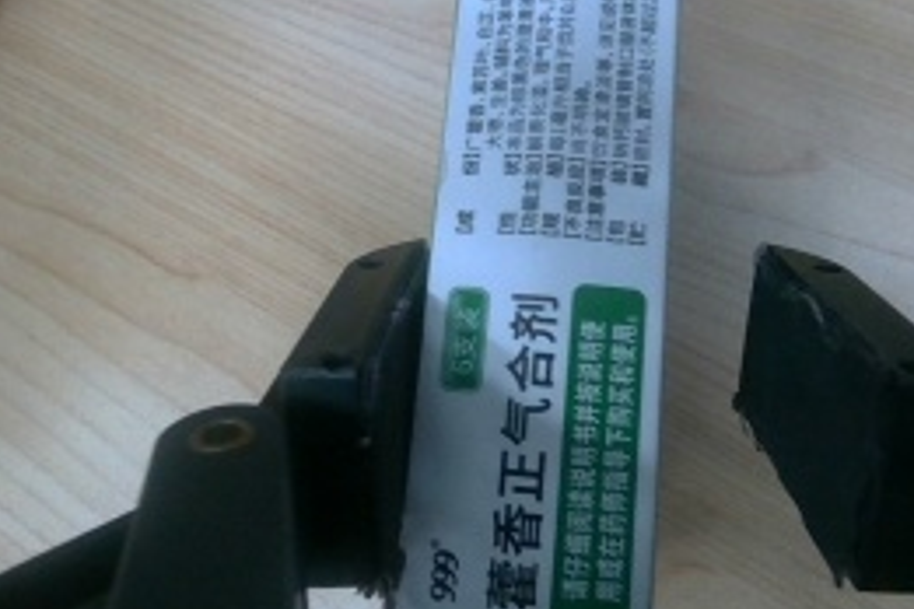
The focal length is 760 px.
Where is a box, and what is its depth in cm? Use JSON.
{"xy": [527, 533], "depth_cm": 7.8}
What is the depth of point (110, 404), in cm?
18.2
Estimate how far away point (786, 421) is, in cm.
9.4
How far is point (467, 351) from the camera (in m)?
0.083
